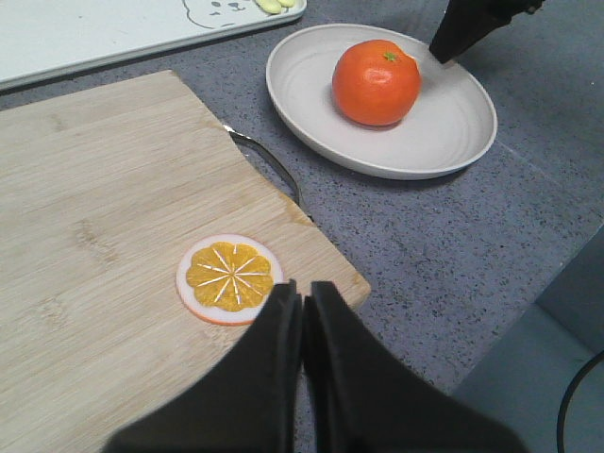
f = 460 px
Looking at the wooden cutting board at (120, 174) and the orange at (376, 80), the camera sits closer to the wooden cutting board.
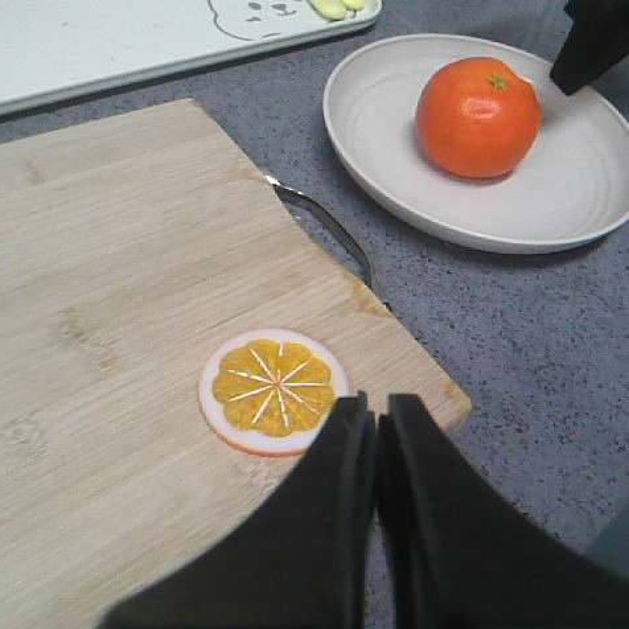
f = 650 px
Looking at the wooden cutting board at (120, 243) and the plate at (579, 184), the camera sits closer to the wooden cutting board.
